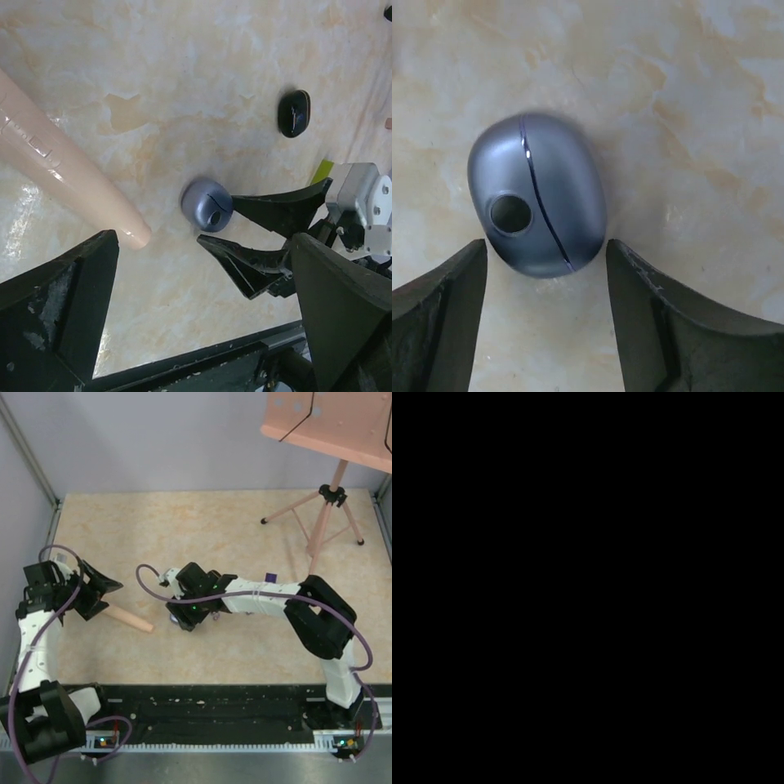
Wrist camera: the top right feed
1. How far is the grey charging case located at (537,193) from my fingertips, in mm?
~36 millimeters.
